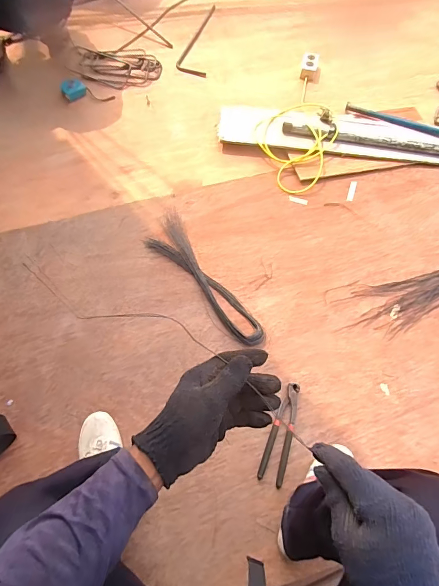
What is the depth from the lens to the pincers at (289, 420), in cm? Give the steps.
Opposite edges: (299, 385), (275, 486)
Physical size parallel to the image plane ≈ 23.3 cm
Apparent size = √((299 - 275)² + (486 - 385)²) = 104 px
Focal length ≈ 360 px
Depth = focal length · physical size / apparent size = 360 · 23.3 / 104 = 80.7 cm
